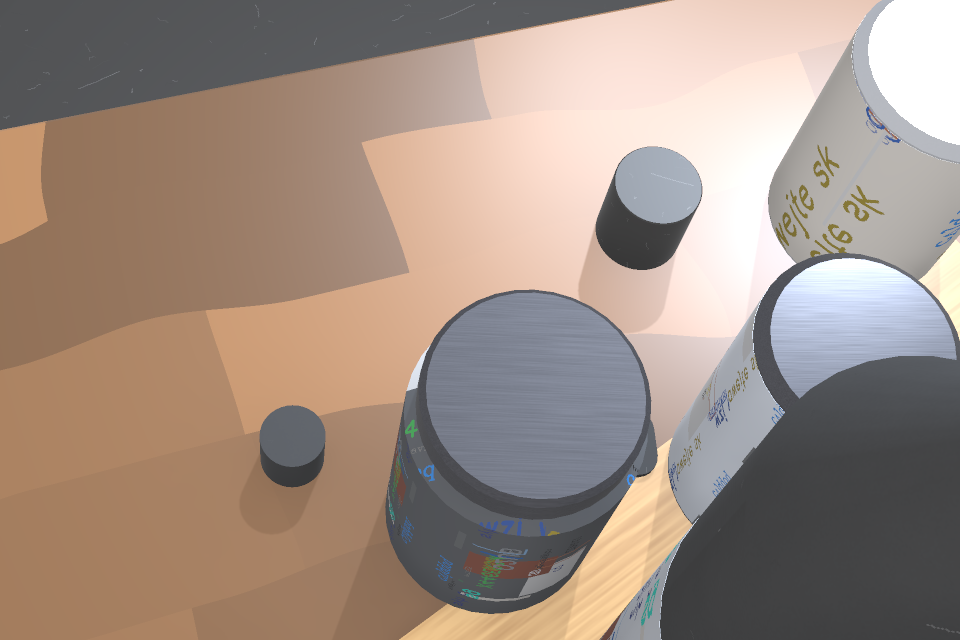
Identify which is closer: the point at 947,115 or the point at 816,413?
the point at 816,413

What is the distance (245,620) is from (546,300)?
0.17m

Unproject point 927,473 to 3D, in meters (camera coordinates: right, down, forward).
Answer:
(0.081, 0.028, 0.274)

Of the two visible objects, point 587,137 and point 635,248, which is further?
point 587,137

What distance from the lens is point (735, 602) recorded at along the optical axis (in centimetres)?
31.7

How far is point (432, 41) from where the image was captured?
1591 mm

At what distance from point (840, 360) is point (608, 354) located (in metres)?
0.07

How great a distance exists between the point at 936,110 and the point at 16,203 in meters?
0.34

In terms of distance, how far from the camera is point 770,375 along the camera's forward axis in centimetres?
45.2

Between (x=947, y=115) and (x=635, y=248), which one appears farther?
(x=635, y=248)

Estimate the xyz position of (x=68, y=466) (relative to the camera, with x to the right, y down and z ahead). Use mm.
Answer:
(-147, 52, 541)

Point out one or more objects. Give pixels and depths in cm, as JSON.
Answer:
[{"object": "cylinder", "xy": [648, 207], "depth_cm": 56.9}, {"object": "jar", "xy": [514, 449], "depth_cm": 43.3}]

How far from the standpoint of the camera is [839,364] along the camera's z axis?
1.488ft

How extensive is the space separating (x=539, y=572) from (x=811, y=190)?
0.19 metres

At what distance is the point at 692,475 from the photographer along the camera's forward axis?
53.2 cm

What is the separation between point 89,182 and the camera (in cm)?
58.9

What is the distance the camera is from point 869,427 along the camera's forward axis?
29.4cm

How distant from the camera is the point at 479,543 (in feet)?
1.50
